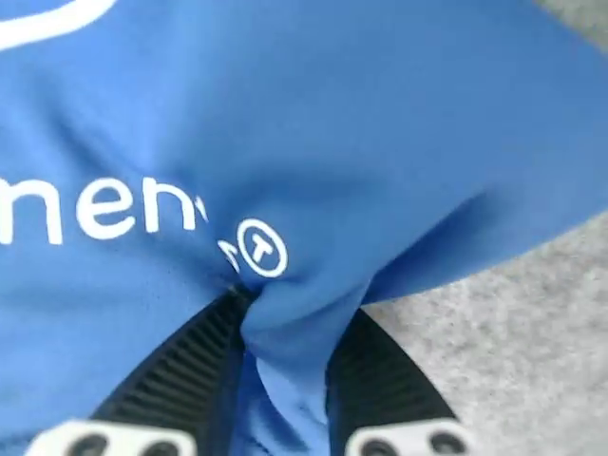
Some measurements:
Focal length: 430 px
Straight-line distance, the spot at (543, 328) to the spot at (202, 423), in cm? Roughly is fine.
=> approximately 11 centimetres
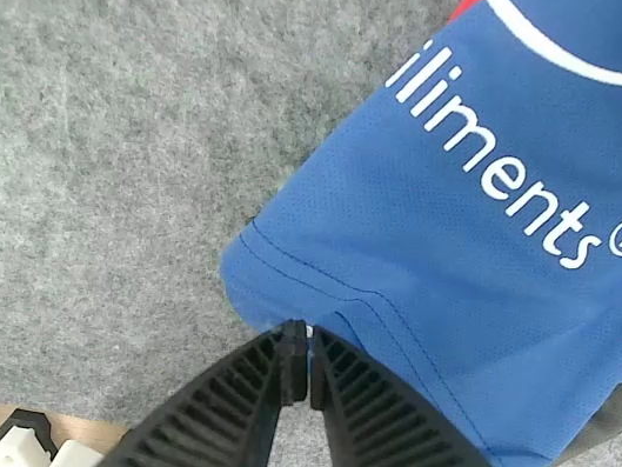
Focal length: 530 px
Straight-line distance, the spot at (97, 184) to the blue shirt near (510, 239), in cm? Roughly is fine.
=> approximately 17 centimetres
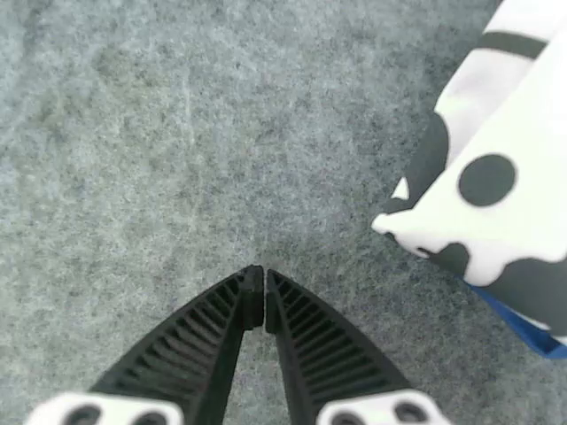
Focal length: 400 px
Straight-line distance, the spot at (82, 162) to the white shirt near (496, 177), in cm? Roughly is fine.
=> approximately 13 centimetres
